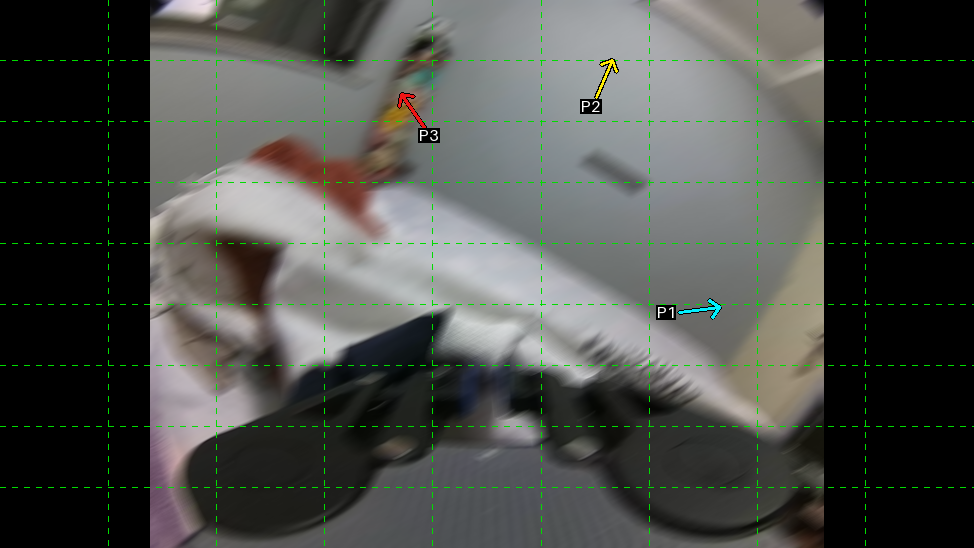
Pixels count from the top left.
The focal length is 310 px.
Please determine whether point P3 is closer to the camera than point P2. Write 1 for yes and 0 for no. 0
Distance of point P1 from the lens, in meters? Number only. 1.64
